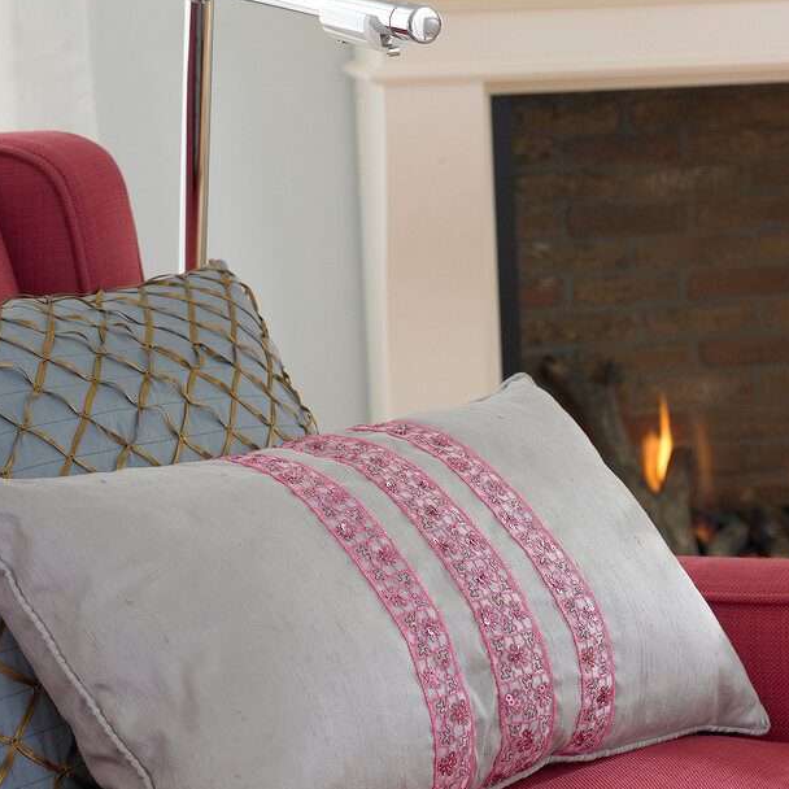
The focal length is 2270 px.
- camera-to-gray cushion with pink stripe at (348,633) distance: 4.9 ft
